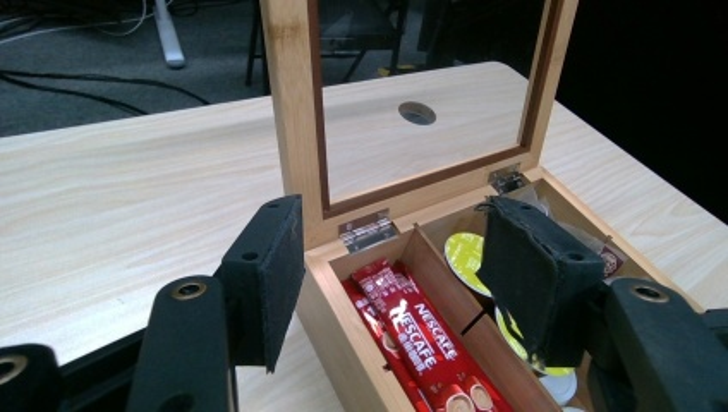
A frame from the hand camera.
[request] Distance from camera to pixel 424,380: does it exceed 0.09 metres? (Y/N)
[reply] Y
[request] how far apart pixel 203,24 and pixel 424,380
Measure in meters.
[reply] My estimate is 2.003 metres.
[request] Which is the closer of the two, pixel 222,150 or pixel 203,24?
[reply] Pixel 222,150, by the look of it.
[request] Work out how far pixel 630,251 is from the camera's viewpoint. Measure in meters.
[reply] 0.275 metres from the camera.
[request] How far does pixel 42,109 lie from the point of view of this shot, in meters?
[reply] Depth: 1.207 metres.
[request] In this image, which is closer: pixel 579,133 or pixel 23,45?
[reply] Pixel 579,133 is in front.
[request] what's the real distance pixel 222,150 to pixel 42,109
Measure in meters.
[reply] About 1.266 metres.
